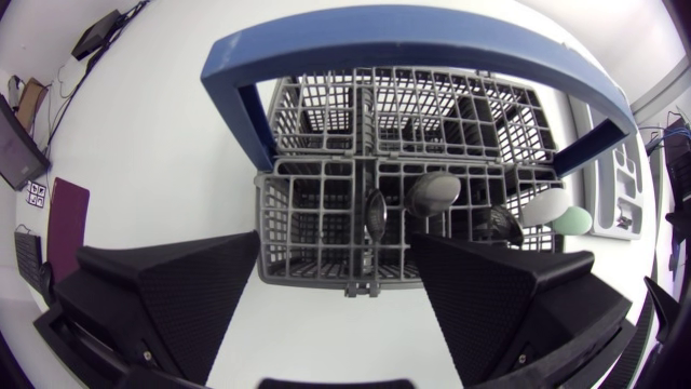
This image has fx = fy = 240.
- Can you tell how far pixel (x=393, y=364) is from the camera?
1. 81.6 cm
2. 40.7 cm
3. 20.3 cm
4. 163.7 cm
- 3
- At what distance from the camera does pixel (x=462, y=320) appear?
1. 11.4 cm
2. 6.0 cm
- 2
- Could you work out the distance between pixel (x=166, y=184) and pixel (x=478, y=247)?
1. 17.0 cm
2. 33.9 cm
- 2
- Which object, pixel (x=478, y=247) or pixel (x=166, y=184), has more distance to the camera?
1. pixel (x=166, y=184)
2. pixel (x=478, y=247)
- 1
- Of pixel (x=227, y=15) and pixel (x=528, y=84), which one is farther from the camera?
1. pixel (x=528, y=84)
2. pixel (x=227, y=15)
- 2
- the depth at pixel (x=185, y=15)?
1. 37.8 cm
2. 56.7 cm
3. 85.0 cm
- 1
